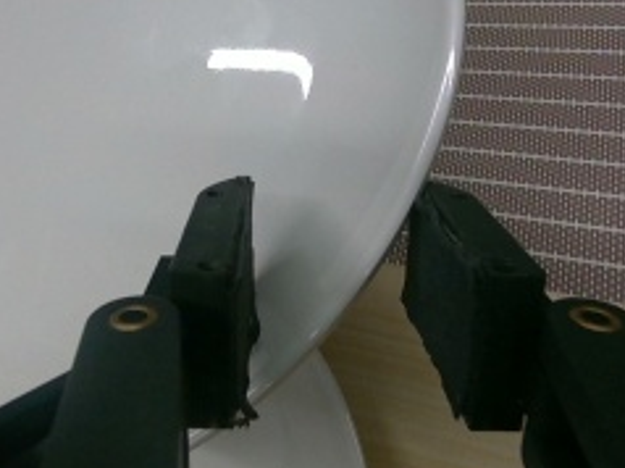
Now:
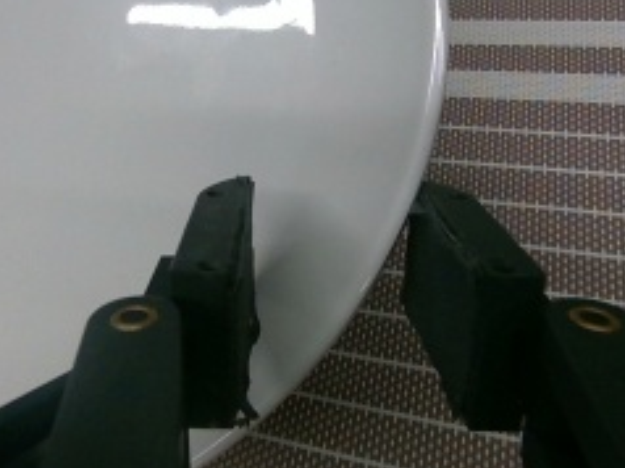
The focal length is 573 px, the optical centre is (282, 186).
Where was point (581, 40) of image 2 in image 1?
out of view
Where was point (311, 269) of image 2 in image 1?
moved
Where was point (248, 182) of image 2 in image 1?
on the gripper
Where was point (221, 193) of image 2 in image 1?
on the gripper
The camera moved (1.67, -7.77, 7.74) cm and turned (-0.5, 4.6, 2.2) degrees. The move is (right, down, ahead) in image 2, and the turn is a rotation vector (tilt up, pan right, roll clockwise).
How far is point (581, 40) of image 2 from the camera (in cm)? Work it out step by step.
In image 1: out of view, so can't triangulate
Depth by eye ≈ 18.7 cm
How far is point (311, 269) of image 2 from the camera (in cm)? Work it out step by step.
In image 1: it moved, so can't triangulate
Depth by eye ≈ 9.1 cm
